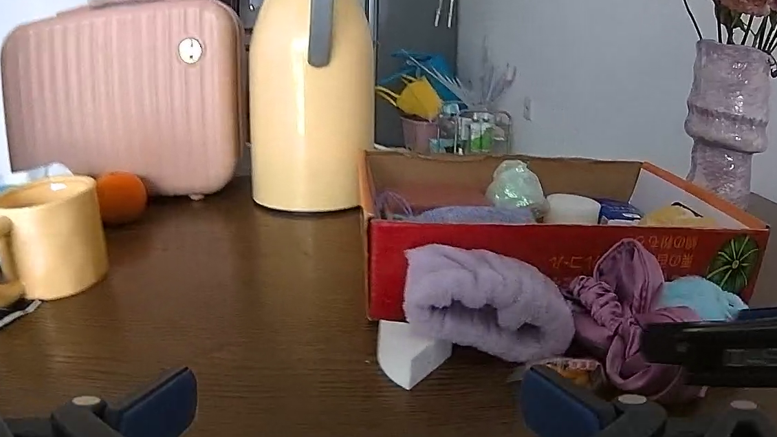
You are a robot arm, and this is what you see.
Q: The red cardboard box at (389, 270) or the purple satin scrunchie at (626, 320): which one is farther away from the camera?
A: the red cardboard box
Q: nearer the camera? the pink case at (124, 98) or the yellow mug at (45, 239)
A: the yellow mug
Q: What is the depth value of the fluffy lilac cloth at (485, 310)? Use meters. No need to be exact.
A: approx. 0.28 m
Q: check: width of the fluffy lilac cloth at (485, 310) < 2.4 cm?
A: no
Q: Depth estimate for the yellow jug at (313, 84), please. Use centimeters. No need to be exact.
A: approx. 50 cm
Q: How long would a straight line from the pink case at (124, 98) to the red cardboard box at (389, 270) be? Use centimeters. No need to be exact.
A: approx. 39 cm
